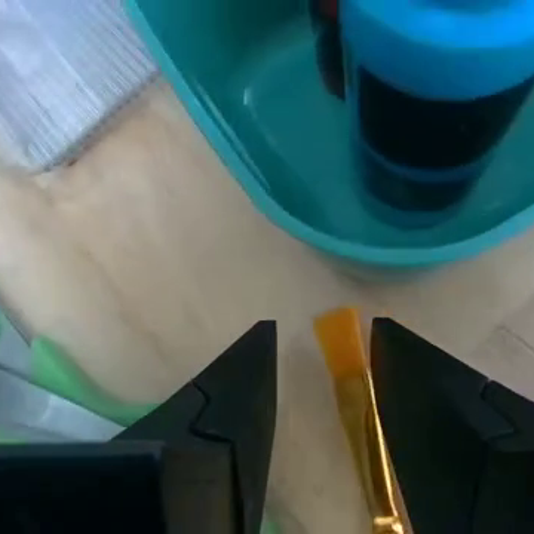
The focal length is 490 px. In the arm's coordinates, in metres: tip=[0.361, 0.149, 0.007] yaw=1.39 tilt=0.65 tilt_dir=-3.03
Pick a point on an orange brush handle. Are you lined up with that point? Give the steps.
Orange brush handle: pixel (341, 356)
Spot straight below the gripper: (340, 351)
Error right in the picture ≈ 0.000 m
Error up in the picture ≈ -0.001 m
Picture right, in the arm's axes = (cos(yaw), sin(yaw)) = (cos(1.39), sin(1.39)) = (0.180, 0.984)
Picture up, in the arm's axes = (-sin(yaw), cos(yaw)) = (-0.984, 0.180)
Move = error right × picture right + error up × picture up = 0.000 × (0.180, 0.984) + (-0.001) × (-0.984, 0.180) = (0.001, 0.000) m
Goal = tip + move = (0.361, 0.149) + (0.001, 0.000) = (0.362, 0.149) m
Length of the move = √(0.001² + 0.000²) = 0.001 m
Lined up (within 0.02 m)? 0.001 < 0.02, so yes
